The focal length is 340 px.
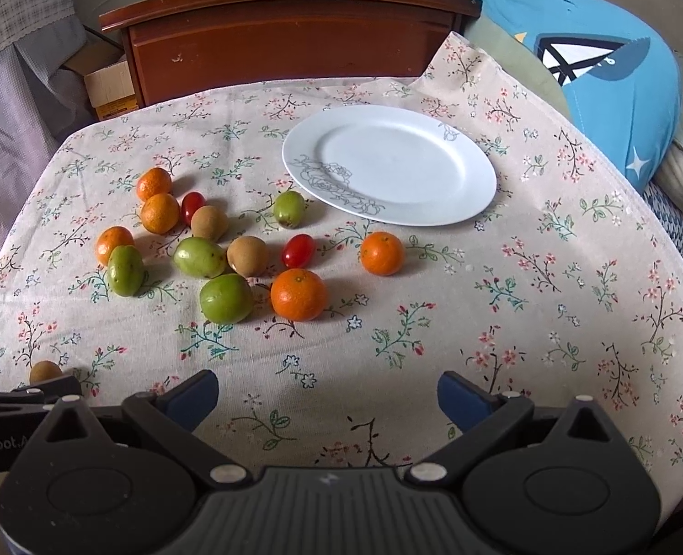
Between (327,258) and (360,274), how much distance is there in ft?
0.086

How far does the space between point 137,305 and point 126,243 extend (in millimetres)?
51

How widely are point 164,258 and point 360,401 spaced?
177mm

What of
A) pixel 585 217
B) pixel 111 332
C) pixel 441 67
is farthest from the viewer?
pixel 441 67

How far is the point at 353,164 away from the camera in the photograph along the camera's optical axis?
1.018ft

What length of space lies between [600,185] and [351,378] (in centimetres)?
27.3

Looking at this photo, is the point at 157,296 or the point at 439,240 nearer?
the point at 157,296

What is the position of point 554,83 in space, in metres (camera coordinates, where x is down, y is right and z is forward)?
(-0.197, 0.216, 0.252)

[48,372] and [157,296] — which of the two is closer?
[48,372]

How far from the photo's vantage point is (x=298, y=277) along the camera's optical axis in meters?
0.197

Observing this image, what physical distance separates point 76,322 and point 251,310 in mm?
141

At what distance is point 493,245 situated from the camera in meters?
0.263

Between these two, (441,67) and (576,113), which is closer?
(576,113)

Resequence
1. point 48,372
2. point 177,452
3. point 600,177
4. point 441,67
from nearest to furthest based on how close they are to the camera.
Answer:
1. point 177,452
2. point 48,372
3. point 600,177
4. point 441,67

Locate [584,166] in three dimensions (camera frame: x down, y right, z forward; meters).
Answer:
(-0.105, 0.225, 0.243)

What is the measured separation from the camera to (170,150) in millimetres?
326

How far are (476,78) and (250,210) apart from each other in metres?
0.347

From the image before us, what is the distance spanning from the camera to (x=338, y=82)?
1.391 ft

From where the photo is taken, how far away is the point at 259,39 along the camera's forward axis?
0.355m

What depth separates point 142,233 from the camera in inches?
9.88

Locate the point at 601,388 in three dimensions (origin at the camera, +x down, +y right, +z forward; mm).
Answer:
(78, 192, 185)

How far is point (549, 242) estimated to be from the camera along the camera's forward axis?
0.898 ft

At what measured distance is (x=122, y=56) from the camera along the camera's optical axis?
528 millimetres
